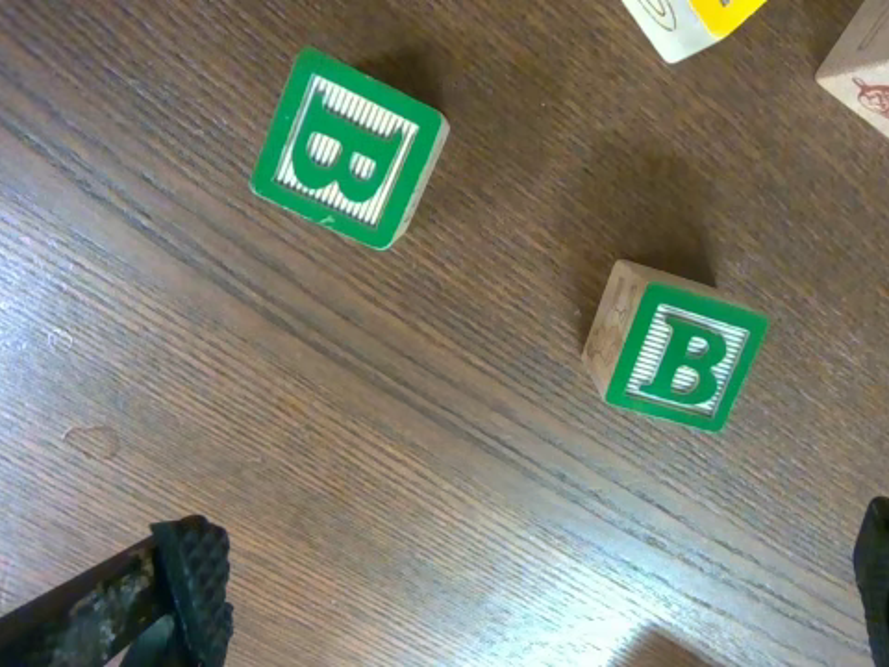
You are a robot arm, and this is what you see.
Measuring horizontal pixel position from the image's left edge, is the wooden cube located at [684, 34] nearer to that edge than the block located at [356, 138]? no
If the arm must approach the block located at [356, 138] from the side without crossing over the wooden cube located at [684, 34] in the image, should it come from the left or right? left
